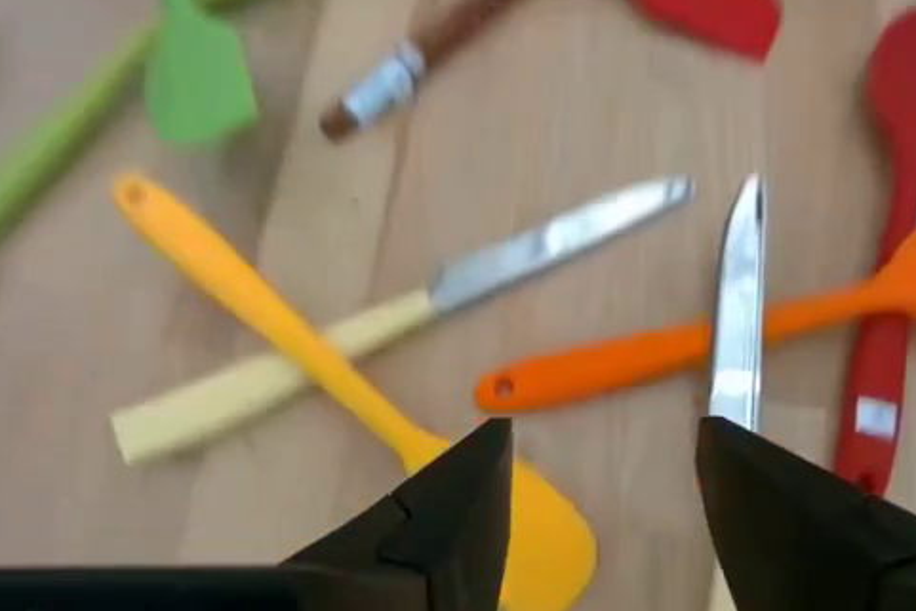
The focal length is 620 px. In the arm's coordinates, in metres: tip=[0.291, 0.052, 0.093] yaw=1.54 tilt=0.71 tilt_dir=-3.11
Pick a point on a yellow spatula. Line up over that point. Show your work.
Yellow spatula: pixel (372, 404)
Where the gripper would land: (592, 498)
Gap right in the picture ≈ -0.072 m
Gap up in the picture ≈ 0.029 m
Picture right, in the arm's axes = (cos(yaw), sin(yaw)) = (cos(1.54), sin(1.54)) = (0.031, 1.000)
Picture up, in the arm's axes = (-sin(yaw), cos(yaw)) = (-1.000, 0.031)
Move = gap right × picture right + gap up × picture up = -0.072 × (0.031, 1.000) + 0.029 × (-1.000, 0.031) = (-0.031, -0.071) m
Target = tip + move = (0.291, 0.052) + (-0.031, -0.071) = (0.260, -0.019) m
Distance to move = √((-0.031)² + (-0.071)²) = 0.077 m
Already lined up (within 0.02 m)? 0.077 ≥ 0.02, so no
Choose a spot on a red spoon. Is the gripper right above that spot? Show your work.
Red spoon: pixel (903, 217)
Where the gripper would land: (592, 498)
Gap right in the picture ≈ 0.113 m
Gap up in the picture ≈ 0.097 m
Picture right, in the arm's axes = (cos(yaw), sin(yaw)) = (cos(1.54), sin(1.54)) = (0.031, 1.000)
Picture up, in the arm's axes = (-sin(yaw), cos(yaw)) = (-1.000, 0.031)
Move = gap right × picture right + gap up × picture up = 0.113 × (0.031, 1.000) + 0.097 × (-1.000, 0.031) = (-0.093, 0.116) m
Target = tip + move = (0.291, 0.052) + (-0.093, 0.116) = (0.198, 0.168) m
Distance to move = √((-0.093)² + 0.116²) = 0.149 m
Lined up (within 0.02 m)? 0.149 ≥ 0.02, so no
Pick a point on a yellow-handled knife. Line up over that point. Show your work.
Yellow-handled knife: pixel (737, 316)
Where the gripper would land: (592, 498)
Gap right in the picture ≈ 0.049 m
Gap up in the picture ≈ 0.058 m
Picture right, in the arm's axes = (cos(yaw), sin(yaw)) = (cos(1.54), sin(1.54)) = (0.031, 1.000)
Picture up, in the arm's axes = (-sin(yaw), cos(yaw)) = (-1.000, 0.031)
Move = gap right × picture right + gap up × picture up = 0.049 × (0.031, 1.000) + 0.058 × (-1.000, 0.031) = (-0.056, 0.051) m
Target = tip + move = (0.291, 0.052) + (-0.056, 0.051) = (0.235, 0.103) m
Distance to move = √((-0.056)² + 0.051²) = 0.076 m
Already lined up (within 0.02 m)? 0.076 ≥ 0.02, so no
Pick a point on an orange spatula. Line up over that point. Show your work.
Orange spatula: pixel (827, 303)
Where the gripper would land: (592, 498)
Gap right in the picture ≈ 0.079 m
Gap up in the picture ≈ 0.061 m
Picture right, in the arm's axes = (cos(yaw), sin(yaw)) = (cos(1.54), sin(1.54)) = (0.031, 1.000)
Picture up, in the arm's axes = (-sin(yaw), cos(yaw)) = (-1.000, 0.031)
Move = gap right × picture right + gap up × picture up = 0.079 × (0.031, 1.000) + 0.061 × (-1.000, 0.031) = (-0.059, 0.081) m
Target = tip + move = (0.291, 0.052) + (-0.059, 0.081) = (0.232, 0.133) m
Distance to move = √((-0.059)² + 0.081²) = 0.100 m
Already lined up (within 0.02 m)? 0.100 ≥ 0.02, so no
